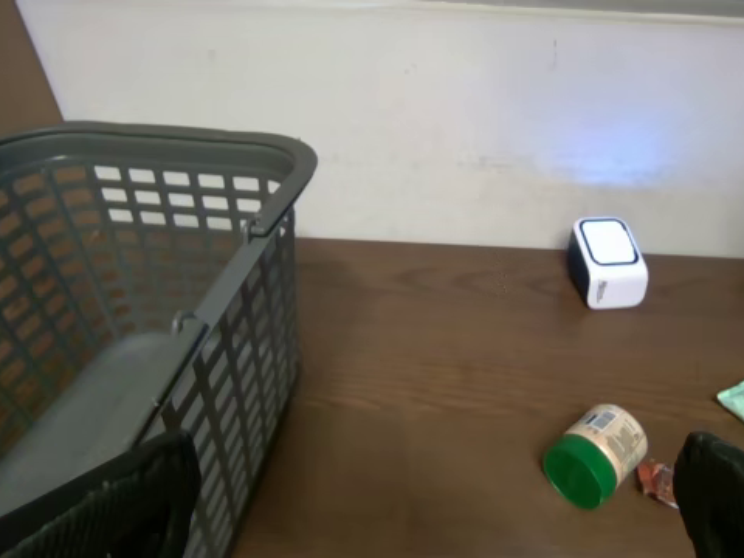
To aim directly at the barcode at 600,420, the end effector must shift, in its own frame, down.
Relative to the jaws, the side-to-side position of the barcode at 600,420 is 16.2 centimetres right.
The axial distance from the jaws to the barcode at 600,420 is 30.5 centimetres.
